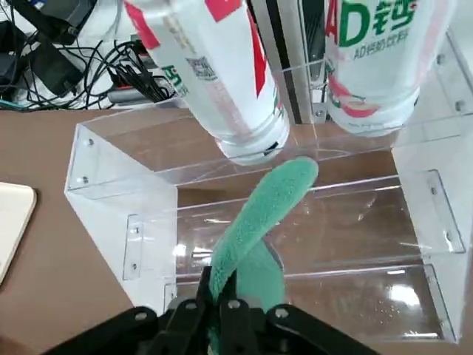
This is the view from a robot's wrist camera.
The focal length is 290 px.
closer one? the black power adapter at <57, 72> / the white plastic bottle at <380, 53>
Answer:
The white plastic bottle.
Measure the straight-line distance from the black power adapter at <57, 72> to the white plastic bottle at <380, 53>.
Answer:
About 76.4 centimetres.
